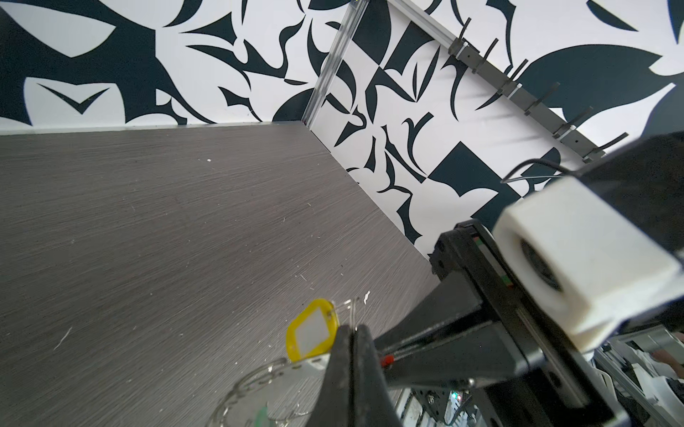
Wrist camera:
- What's nearer the camera in this picture, the point at (201, 275) or the point at (268, 226)?
- The point at (201, 275)
- Which has the larger depth value, the point at (490, 247) or the point at (364, 296)?
- The point at (364, 296)
- Is the point at (514, 319) nearer to the point the photo was taken from than the point at (582, 28)? Reply YES or NO.
- YES
- Looking at this photo, what's the depth of the point at (412, 30)?
- 659 mm
- From the point at (490, 247), how far is the point at (582, 28)?
- 633 mm
- So how far is the point at (412, 30) from the point at (514, 319)?
- 747 mm
